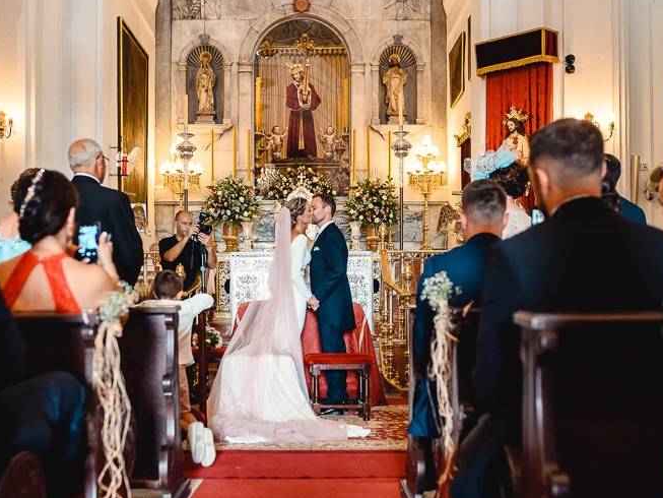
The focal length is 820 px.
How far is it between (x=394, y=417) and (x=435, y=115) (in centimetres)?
899

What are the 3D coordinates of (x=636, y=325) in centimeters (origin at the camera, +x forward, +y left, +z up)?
(235, -87, -22)

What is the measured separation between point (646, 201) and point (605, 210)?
7884 mm

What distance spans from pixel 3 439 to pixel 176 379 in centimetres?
204

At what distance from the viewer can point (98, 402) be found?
328cm

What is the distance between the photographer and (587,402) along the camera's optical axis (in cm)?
240

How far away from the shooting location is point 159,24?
50.6ft

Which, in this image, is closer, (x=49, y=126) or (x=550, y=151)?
(x=550, y=151)

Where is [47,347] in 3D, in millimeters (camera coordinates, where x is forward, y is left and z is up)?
(3327, 1165, -401)

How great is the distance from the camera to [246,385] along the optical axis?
6.90 metres

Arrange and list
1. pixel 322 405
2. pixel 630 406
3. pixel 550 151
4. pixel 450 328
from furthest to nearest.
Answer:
1. pixel 322 405
2. pixel 450 328
3. pixel 550 151
4. pixel 630 406

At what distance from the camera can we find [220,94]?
1568 centimetres

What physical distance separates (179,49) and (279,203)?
4460 mm

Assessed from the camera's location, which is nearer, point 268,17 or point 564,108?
point 564,108

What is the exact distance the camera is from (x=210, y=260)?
9.29 metres

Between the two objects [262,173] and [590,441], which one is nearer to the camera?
[590,441]

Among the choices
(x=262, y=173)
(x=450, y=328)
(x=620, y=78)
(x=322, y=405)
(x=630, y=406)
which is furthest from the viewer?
(x=262, y=173)

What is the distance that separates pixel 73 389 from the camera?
309 cm

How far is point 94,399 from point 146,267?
30.2 ft

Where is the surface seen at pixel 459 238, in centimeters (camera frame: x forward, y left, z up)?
(1288, -200, 17)

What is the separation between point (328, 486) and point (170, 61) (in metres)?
11.8

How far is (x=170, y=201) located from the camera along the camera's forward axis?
1493cm

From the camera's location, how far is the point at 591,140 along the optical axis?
2788 millimetres
